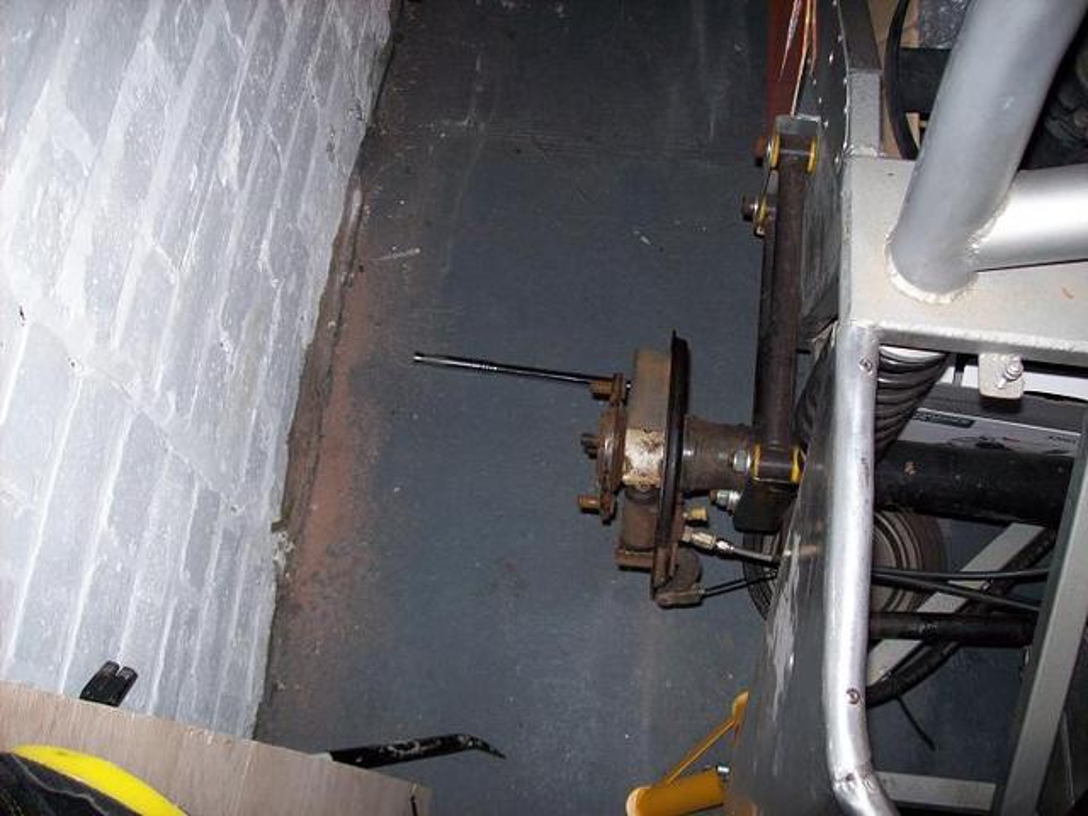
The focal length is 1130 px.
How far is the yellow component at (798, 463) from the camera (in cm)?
98.5
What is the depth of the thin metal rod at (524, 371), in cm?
140.9
